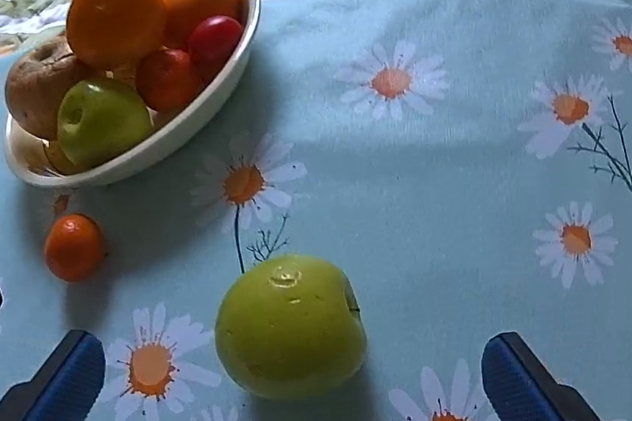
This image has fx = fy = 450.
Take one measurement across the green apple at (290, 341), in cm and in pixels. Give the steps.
Physical size ~ 4.8 cm
Edges: (269, 260), (305, 397)
Apparent size = sqrt((305 - 269)**2 + (397 - 260)**2) = 142 px
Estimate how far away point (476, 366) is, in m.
0.157
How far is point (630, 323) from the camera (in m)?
0.142
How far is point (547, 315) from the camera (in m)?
0.157
